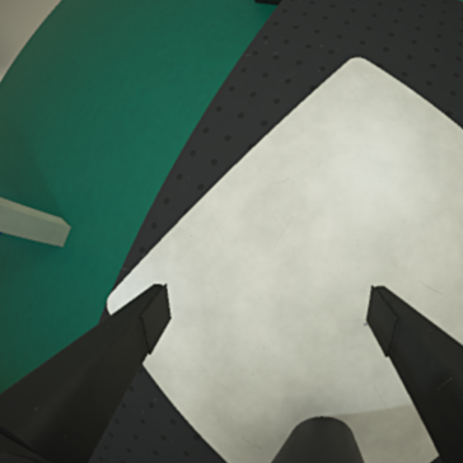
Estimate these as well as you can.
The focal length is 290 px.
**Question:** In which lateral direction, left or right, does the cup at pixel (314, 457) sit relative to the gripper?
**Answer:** Right

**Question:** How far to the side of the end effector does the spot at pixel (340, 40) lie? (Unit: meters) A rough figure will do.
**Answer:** Right by 0.08 meters

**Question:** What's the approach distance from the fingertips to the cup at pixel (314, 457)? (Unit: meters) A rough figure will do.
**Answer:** 0.01 meters

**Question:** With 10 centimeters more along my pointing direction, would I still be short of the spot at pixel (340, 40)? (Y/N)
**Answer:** Y

